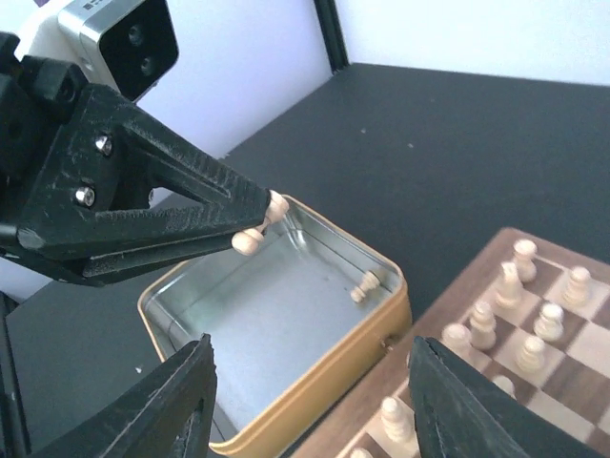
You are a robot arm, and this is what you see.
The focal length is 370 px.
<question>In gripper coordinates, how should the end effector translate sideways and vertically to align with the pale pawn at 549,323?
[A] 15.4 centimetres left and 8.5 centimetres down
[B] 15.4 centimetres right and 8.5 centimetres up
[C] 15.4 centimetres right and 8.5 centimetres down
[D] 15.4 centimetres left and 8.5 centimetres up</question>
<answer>C</answer>
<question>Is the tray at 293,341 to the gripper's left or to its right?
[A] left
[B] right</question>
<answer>A</answer>
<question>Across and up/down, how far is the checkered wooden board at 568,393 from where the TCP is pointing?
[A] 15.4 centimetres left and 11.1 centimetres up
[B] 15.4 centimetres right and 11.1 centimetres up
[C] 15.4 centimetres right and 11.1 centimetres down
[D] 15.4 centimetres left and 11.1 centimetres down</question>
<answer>C</answer>
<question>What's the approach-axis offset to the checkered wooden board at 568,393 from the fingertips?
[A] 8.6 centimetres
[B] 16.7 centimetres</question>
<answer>A</answer>
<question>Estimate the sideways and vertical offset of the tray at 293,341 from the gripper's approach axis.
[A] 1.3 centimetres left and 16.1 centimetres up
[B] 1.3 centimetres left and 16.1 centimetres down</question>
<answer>B</answer>
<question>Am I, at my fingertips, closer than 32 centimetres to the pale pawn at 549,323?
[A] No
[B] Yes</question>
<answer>B</answer>
